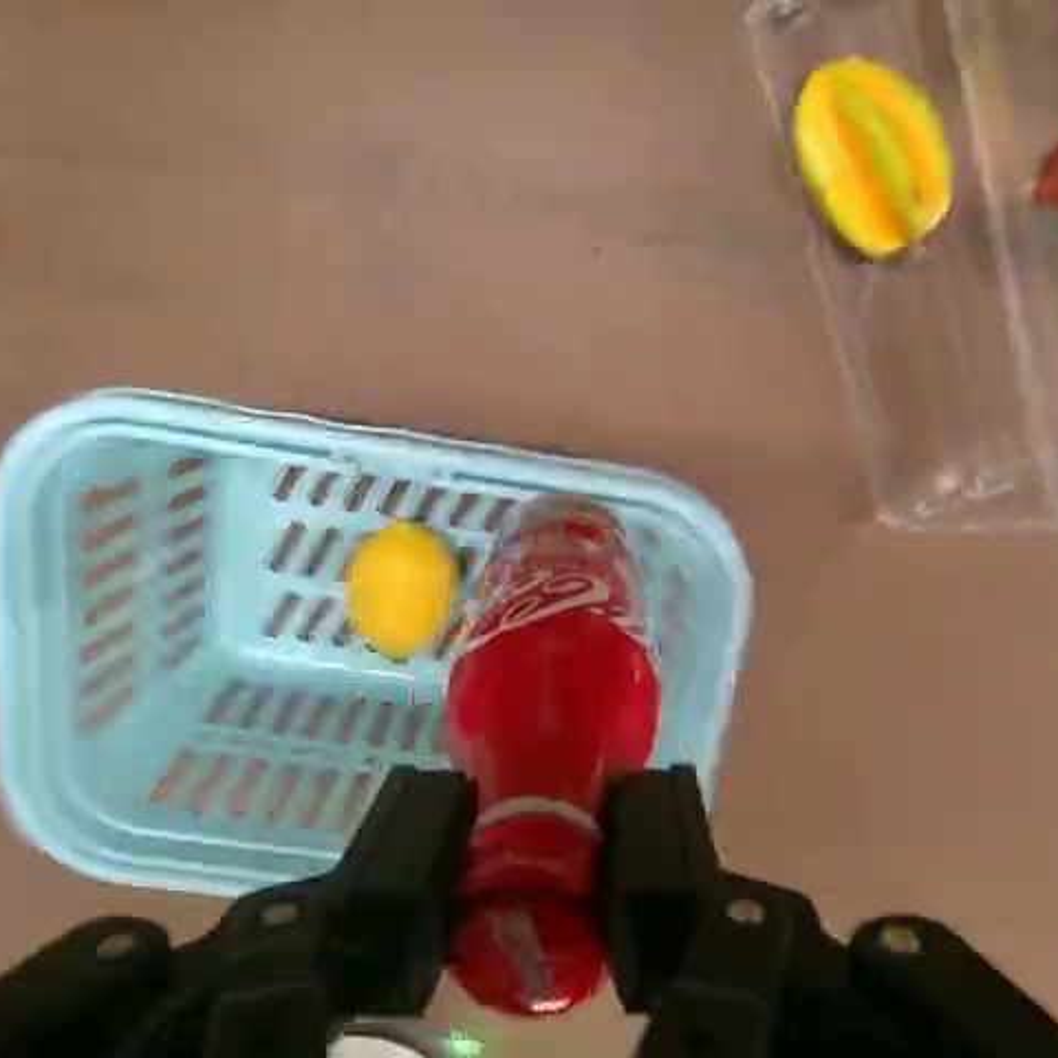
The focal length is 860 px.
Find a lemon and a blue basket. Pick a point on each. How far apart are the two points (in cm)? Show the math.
Lemon: at (402, 585), depth ≈ 49.5 cm
Blue basket: at (62, 662), depth ≈ 39.0 cm
Gap across the image ≈ 13.6 cm
Depth gap = 49.5 - 39.0 = 10.5 cm
Total distance = sqrt(gap across the image^2 + depth gap^2) = sqrt(13.6^2 + 10.5^2) = 17.2 cm
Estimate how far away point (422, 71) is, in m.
0.467
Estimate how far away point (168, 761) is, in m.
0.457
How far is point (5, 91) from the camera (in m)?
0.460
